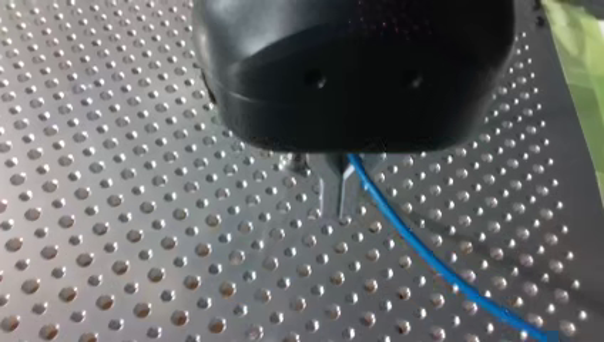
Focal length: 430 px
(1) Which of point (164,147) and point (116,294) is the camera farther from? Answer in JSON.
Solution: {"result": "point (164,147)"}
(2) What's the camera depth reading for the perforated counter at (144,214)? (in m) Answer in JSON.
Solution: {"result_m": 0.26}
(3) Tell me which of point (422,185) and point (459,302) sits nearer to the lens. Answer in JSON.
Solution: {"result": "point (459,302)"}
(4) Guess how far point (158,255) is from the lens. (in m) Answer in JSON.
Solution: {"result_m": 0.25}
